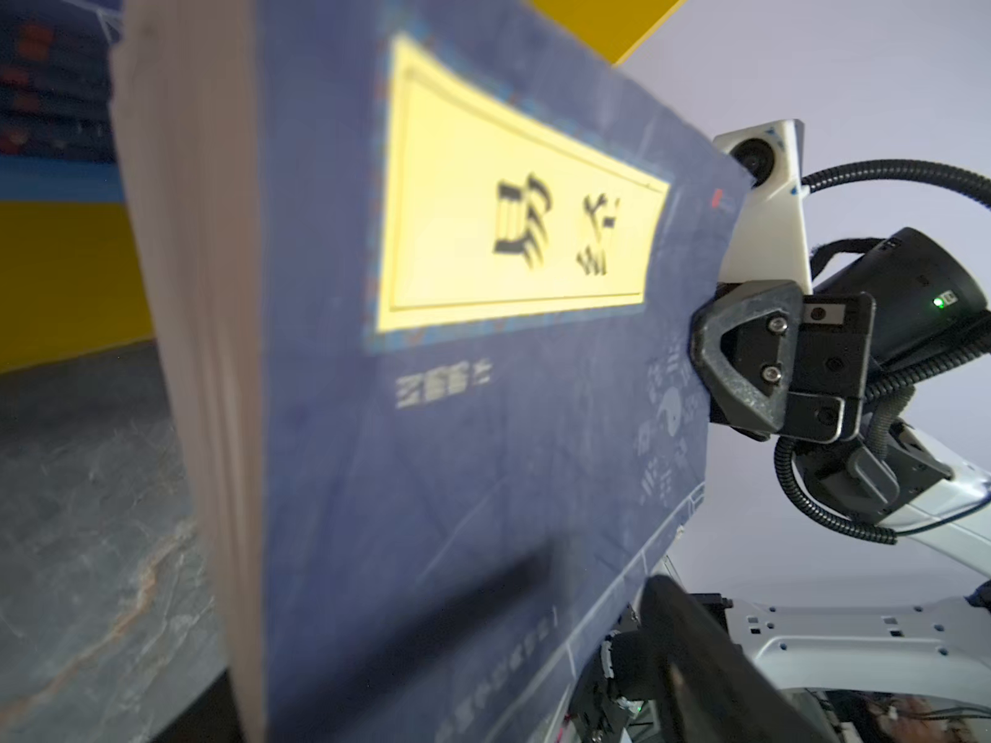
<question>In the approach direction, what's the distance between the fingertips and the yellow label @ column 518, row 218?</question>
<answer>8 millimetres.</answer>
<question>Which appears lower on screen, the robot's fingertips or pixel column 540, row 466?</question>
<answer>The robot's fingertips.</answer>
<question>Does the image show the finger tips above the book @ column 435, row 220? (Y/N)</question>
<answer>N.</answer>
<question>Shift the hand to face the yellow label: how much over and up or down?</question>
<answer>7 millimetres right, 77 millimetres up.</answer>
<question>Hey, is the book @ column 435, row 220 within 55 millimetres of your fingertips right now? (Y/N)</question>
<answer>N.</answer>
